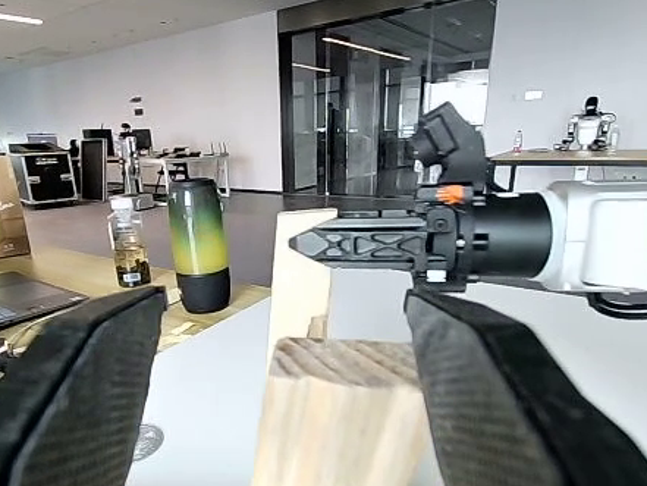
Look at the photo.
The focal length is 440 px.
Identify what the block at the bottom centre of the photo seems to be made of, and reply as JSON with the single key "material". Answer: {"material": "wood"}
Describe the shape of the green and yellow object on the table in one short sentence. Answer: It is roughly cylindrical and stands upright.
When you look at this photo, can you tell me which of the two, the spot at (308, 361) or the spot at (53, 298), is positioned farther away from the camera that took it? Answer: the spot at (53, 298)
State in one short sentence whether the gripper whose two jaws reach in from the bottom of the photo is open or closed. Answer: The gripper is open, with its two jaws spread apart.
